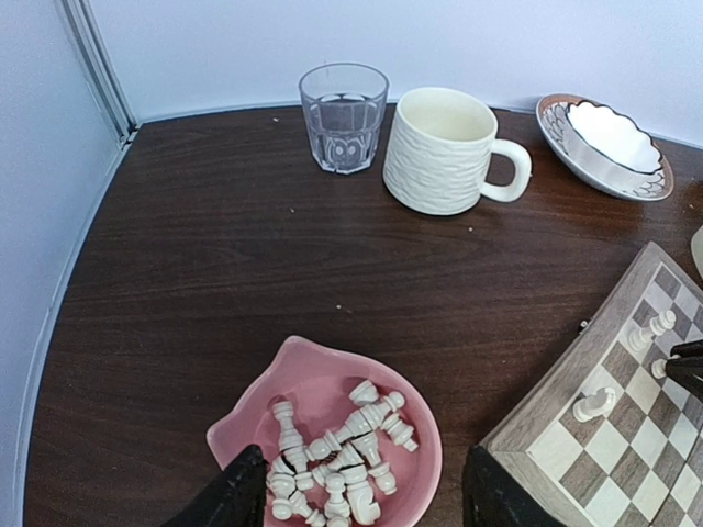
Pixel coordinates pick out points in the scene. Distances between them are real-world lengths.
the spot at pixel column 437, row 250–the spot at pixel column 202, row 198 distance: 0.239 m.
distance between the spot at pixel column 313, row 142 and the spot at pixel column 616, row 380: 0.344 m.
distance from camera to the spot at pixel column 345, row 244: 0.321 m.
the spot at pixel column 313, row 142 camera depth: 0.350 m.
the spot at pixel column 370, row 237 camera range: 0.326 m.
